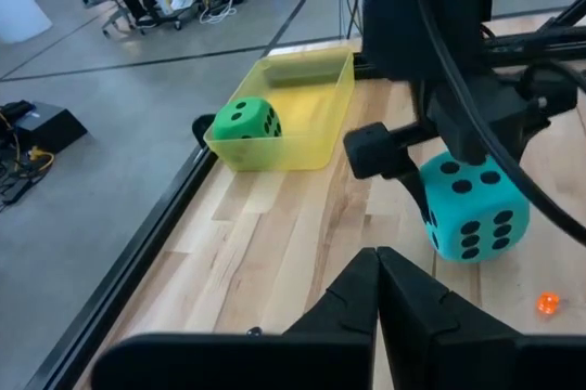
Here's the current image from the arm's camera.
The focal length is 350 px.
1. Work out how far the green dice is from the camera's viewpoint.
Approx. 19.4 inches.
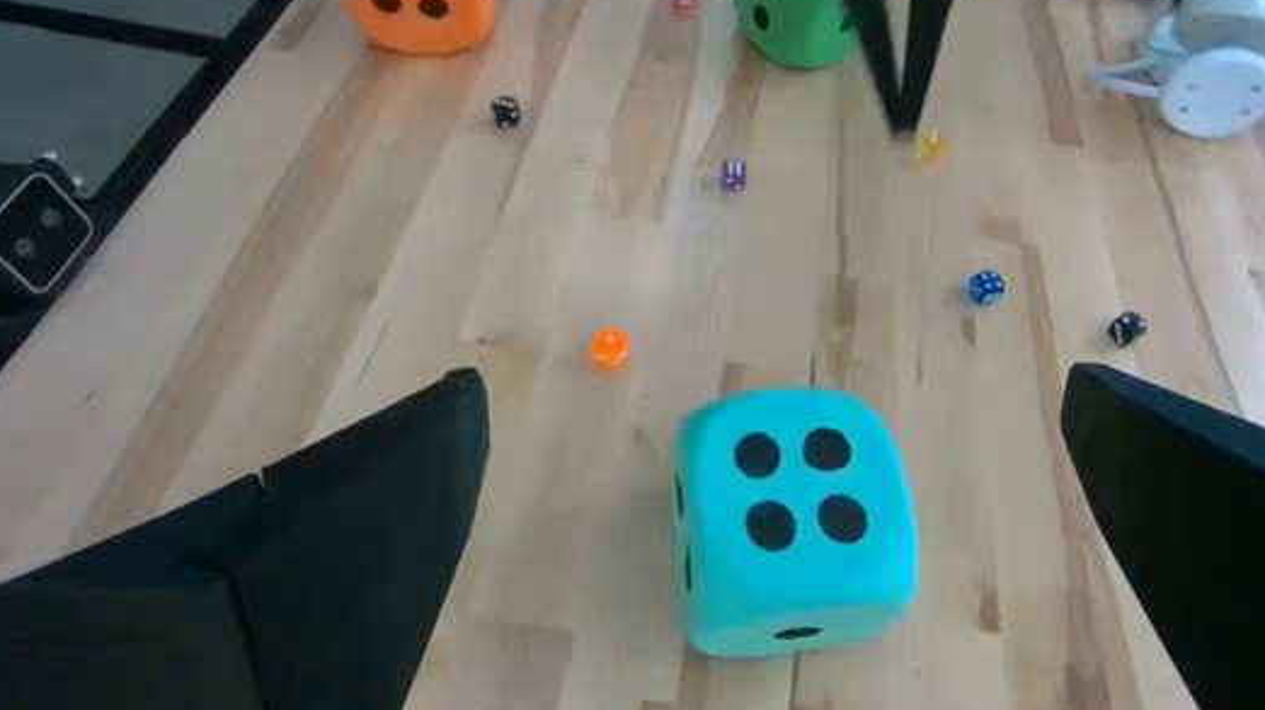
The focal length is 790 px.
2. Work out how far the teal die at (793, 512) is from the camera's viewpoint.
Approx. 10.5 inches.
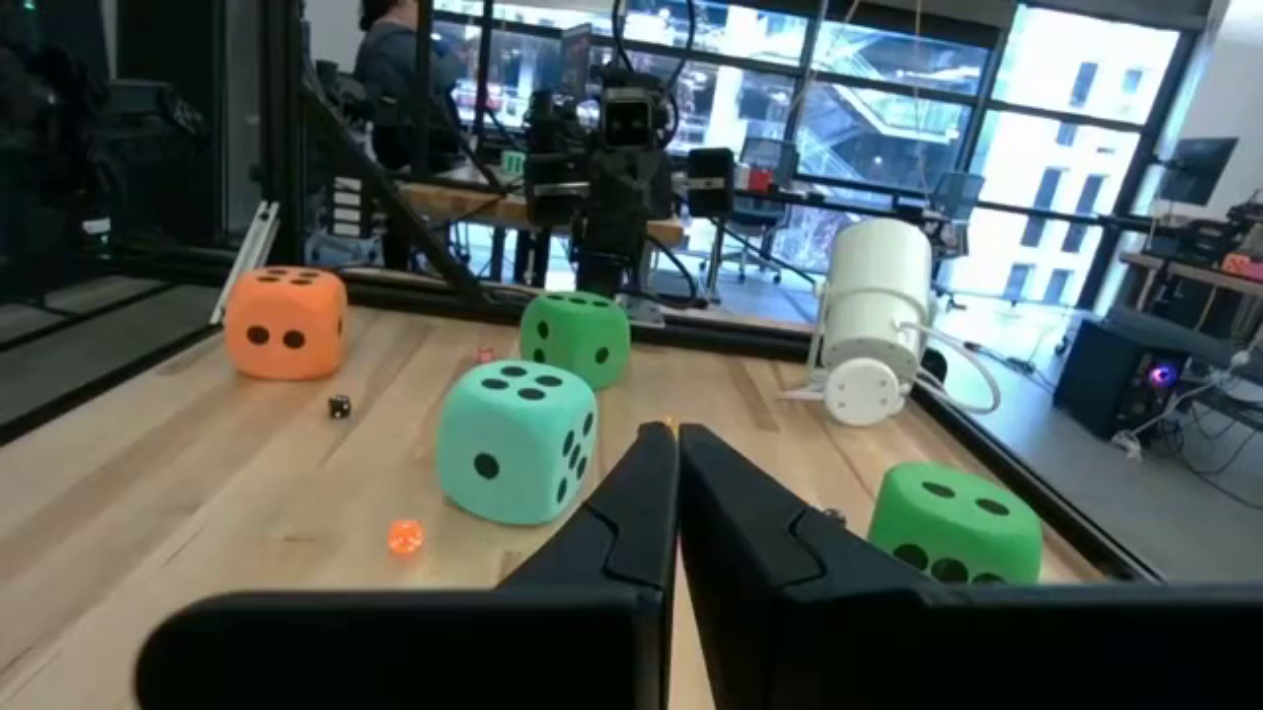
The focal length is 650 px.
3. Work out how far the teal die at (520, 407) is from the camera's viewpoint.
Approx. 14.7 inches.
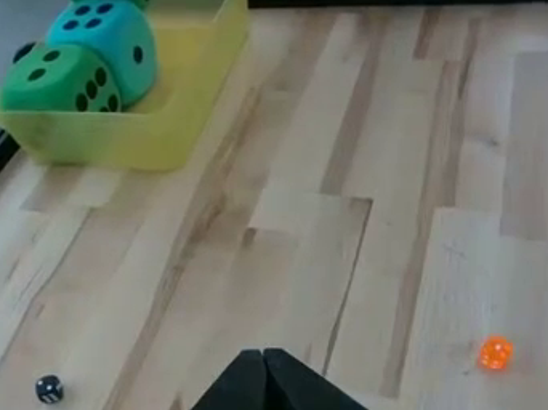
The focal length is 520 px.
4. Work out how far the green die at (60, 80) is from the camera's viewpoint.
Approx. 17.2 inches.
